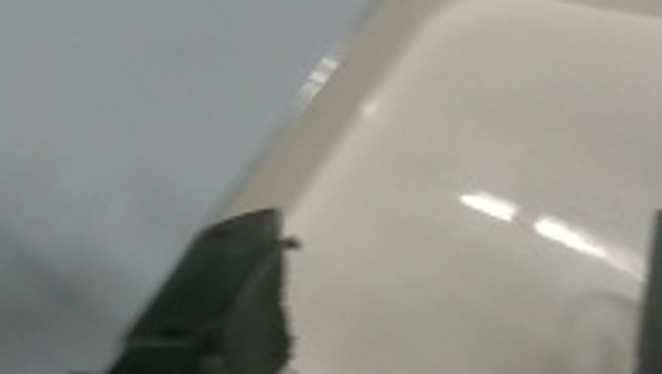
Operator: The surface at (344, 97) — depth, in inches? Digits only.
Robot: 9.3
Operator: Estimate the camera's range to the surface at (427, 97). Give it in inches. Digits only.
Robot: 9.1
Operator: What's the camera's distance to the surface at (70, 87), in inches? Digits only.
Robot: 13.5
Operator: Say whether the surface at (492, 97) is located less than 3.9in from the camera that shot this.
Robot: no
Operator: So how far away from us is the surface at (279, 337) in this picture, in inches? Digits only.
Robot: 3.7
